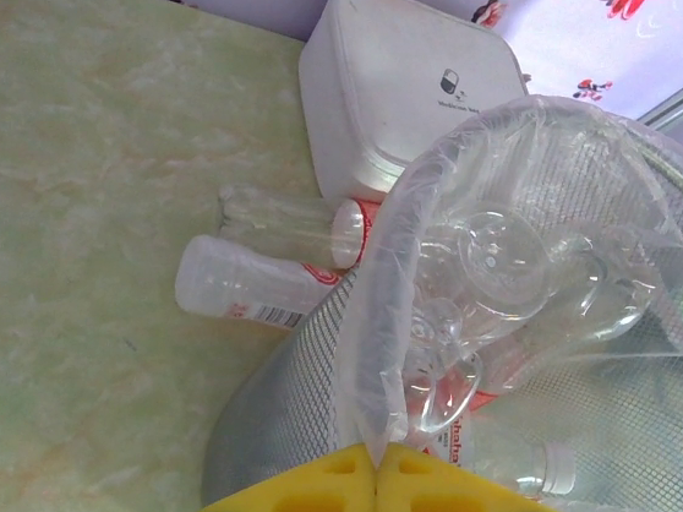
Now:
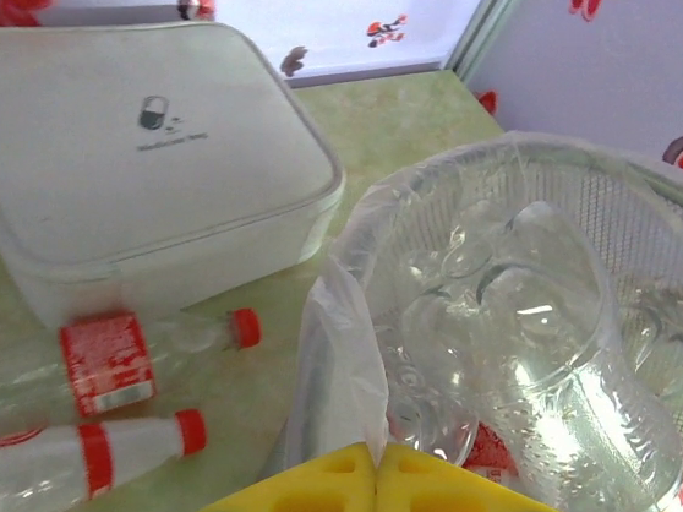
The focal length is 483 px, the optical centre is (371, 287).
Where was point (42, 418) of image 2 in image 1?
[308, 254]
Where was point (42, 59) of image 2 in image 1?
[395, 15]
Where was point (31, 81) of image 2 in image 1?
[387, 28]
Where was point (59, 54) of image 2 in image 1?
[404, 16]
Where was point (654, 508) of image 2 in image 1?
out of view
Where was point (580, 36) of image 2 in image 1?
out of view
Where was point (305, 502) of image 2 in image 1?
on the gripper
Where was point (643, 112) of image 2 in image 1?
out of view
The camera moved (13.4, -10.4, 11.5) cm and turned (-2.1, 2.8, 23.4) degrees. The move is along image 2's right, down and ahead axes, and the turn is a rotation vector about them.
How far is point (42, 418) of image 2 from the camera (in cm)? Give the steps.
Match in image 1: (308, 254)
Lens distortion: small
Corrected for the turn = (308, 254) rotated by (2.1, -2.8, -23.4) degrees = (273, 269)
Parallax in x = 273 − 42 = 231 px
Pixels from centre = 273 − 371 = -98 px
Depth = (focal length × move right − pixels from centre × move ahead) / parallax = (483 × 13.4 − (-98) × 11.5) / 231 = (6472.2 − (-1127)) / 231 = 7599.2 / 231 = 32.9 cm
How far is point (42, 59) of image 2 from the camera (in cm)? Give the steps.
Match in image 1: (395, 15)
Lens distortion: small
Corrected for the turn = (395, 15) rotated by (2.1, -2.8, -23.4) degrees = (256, 8)
Parallax in x = 256 − 42 = 214 px
Pixels from centre = 256 − 371 = -115 px
Depth = (focal length × move right − pixels from centre × move ahead) / parallax = (483 × 13.4 − (-115) × 11.5) / 214 = (6472.2 − (-1322.5)) / 214 = 7794.7 / 214 = 36.4 cm
